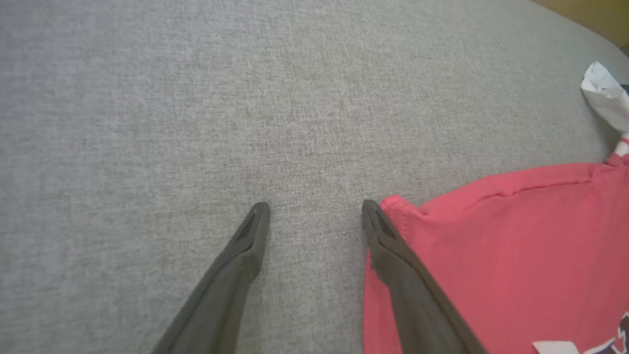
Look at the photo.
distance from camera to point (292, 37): 0.12 m
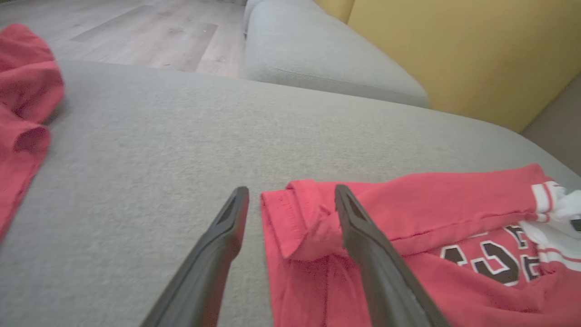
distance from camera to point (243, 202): 0.09 m
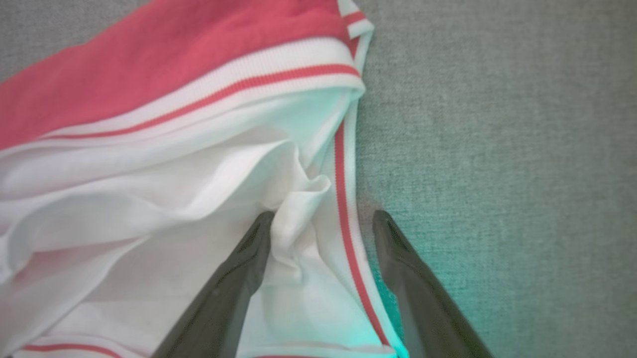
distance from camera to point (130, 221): 0.09 m
